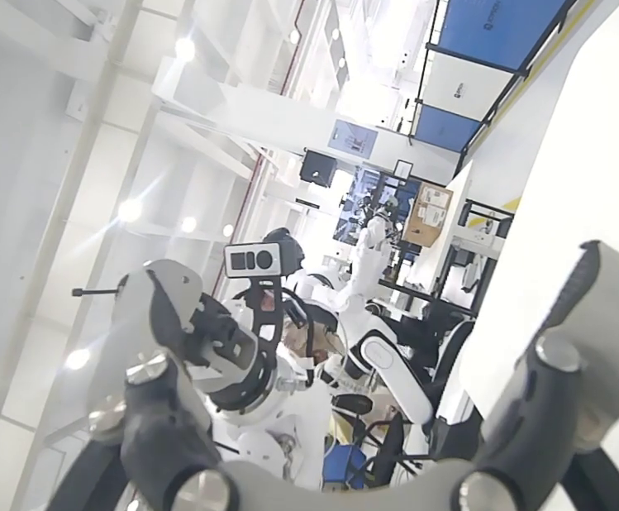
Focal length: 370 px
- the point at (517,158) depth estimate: 268 centimeters
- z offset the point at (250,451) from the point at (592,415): 31 centimeters
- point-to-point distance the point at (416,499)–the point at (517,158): 322 centimeters
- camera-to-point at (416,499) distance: 6 centimeters
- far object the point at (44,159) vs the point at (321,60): the point at (321,60)
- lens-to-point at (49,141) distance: 361 centimeters
